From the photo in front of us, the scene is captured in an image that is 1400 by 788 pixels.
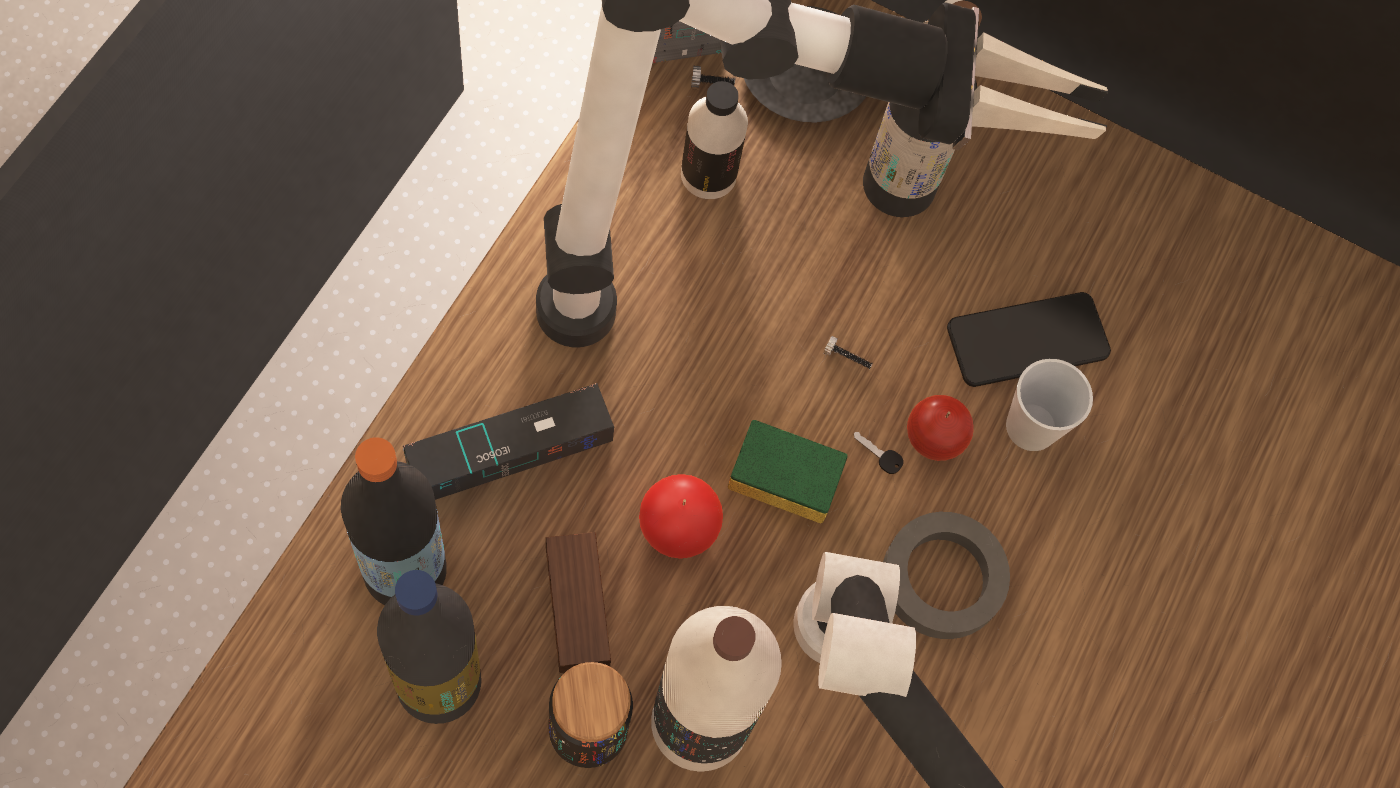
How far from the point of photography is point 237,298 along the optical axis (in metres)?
2.15

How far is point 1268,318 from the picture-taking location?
5.797ft

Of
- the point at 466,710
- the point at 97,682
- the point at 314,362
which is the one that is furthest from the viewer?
the point at 314,362

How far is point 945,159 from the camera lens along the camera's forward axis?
1683mm

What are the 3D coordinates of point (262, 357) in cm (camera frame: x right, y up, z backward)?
(-58.3, 4.9, -233.3)

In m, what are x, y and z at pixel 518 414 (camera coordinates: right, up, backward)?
(-0.168, -0.019, -1.620)

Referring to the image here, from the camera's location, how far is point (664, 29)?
1.77 metres

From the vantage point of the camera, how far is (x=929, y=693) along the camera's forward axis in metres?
1.36

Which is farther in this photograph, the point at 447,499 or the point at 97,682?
the point at 97,682

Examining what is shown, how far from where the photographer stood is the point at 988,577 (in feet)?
5.30

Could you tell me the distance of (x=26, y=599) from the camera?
2.02 metres

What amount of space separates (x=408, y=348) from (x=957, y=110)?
1190 mm

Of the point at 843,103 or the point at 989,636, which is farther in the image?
the point at 843,103

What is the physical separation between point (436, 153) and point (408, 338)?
0.955ft

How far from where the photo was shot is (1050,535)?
1660 mm

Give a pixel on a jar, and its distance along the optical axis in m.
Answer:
[589, 714], 1.438 m

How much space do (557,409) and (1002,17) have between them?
655 millimetres

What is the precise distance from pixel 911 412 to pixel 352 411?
957 millimetres
